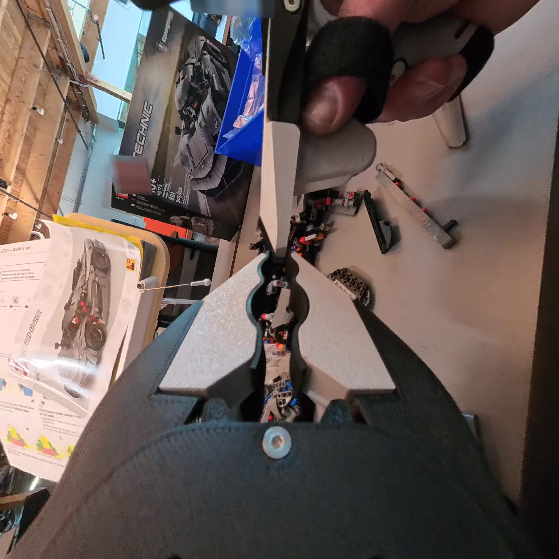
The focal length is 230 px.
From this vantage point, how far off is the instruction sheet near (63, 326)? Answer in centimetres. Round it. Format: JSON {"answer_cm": 35}
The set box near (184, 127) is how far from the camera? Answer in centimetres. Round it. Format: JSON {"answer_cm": 49}
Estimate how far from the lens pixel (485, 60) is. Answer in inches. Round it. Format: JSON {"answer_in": 5}
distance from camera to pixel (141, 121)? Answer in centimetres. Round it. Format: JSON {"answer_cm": 46}
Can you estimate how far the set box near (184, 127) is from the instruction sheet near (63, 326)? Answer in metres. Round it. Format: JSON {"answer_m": 0.43}
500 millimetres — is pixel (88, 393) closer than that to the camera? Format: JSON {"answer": true}
